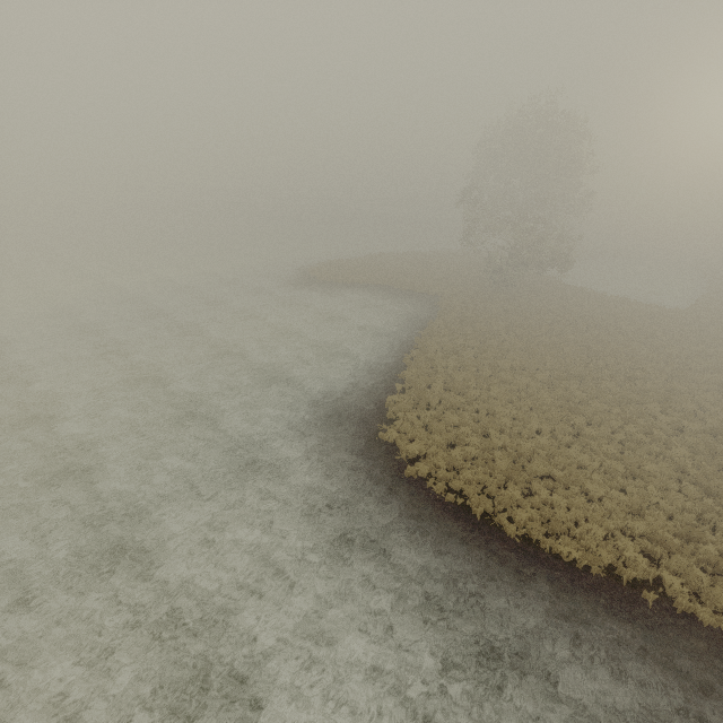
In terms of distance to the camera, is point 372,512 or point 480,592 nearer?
point 480,592

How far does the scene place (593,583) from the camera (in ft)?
36.4

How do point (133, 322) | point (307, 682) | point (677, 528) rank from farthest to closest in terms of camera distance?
point (133, 322)
point (677, 528)
point (307, 682)

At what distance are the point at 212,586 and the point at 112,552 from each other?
3668mm

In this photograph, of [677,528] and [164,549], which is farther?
[677,528]

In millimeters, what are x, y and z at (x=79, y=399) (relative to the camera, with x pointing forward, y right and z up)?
(18797, -14656, -1968)

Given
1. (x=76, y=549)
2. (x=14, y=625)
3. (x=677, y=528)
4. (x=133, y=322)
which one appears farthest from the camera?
(x=133, y=322)

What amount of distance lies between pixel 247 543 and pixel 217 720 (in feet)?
14.2

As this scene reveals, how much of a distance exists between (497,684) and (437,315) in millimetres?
26166

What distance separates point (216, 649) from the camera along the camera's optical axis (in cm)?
934

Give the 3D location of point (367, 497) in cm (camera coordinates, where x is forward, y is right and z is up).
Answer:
(1372, 24, -517)

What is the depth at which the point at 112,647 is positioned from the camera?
9.28 meters

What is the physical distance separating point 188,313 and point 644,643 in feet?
106

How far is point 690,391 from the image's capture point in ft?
71.4

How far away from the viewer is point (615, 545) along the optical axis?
40.4ft

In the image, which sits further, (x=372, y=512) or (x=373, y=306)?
(x=373, y=306)

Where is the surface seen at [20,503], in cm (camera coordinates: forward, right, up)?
(1303, -1228, -511)

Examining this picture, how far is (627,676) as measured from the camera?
9.09m

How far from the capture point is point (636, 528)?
40.9ft

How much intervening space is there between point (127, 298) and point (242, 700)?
33.5m

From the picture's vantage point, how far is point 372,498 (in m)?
13.7
